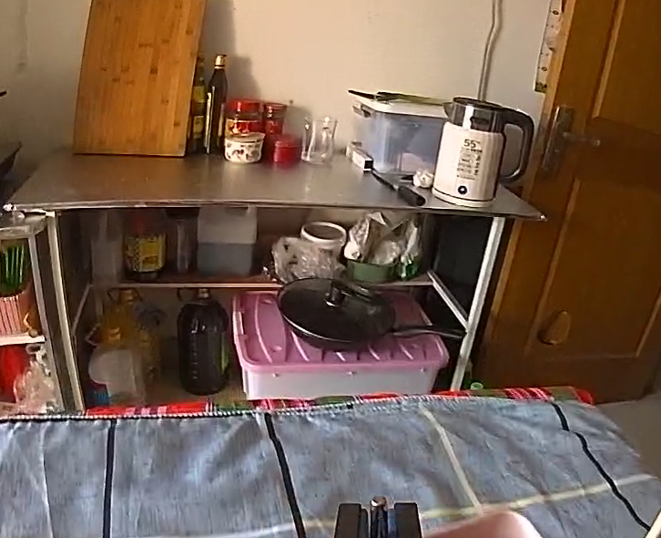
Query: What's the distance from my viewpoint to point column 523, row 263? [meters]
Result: ~1.485 meters
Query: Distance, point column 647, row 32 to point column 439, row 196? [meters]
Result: ~0.760 meters
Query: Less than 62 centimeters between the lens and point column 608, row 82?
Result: no
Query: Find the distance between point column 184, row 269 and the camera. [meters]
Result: ~1.527 meters
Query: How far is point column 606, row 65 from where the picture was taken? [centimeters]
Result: ~126.2 centimeters
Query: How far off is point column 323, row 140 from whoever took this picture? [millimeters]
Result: ~1466 millimeters
